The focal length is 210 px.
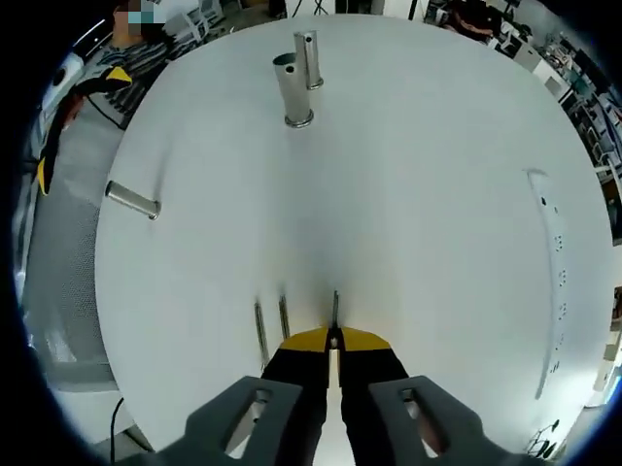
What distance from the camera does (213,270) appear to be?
0.140 metres

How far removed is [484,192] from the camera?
143 mm

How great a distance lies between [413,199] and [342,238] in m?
0.062

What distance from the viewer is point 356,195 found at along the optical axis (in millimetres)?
147

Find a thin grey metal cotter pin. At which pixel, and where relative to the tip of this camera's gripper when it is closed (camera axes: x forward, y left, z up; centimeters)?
[335, 309], offset (0.6, -0.3, 1.4)

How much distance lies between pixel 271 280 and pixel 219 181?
0.097 metres

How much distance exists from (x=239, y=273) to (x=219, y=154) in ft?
0.365

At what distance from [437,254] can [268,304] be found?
126 millimetres

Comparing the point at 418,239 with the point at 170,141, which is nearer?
the point at 418,239

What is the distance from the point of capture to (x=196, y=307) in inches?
5.31

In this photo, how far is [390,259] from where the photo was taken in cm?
13.6

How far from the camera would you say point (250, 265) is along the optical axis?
0.140 m

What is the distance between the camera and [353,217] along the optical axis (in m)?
0.143

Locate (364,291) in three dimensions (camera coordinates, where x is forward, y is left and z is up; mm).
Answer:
(133, -27, -36)

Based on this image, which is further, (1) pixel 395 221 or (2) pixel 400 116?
(2) pixel 400 116

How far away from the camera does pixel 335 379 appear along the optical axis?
0.117m

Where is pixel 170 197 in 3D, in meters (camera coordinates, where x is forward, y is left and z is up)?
(0.157, 0.150, 0.039)
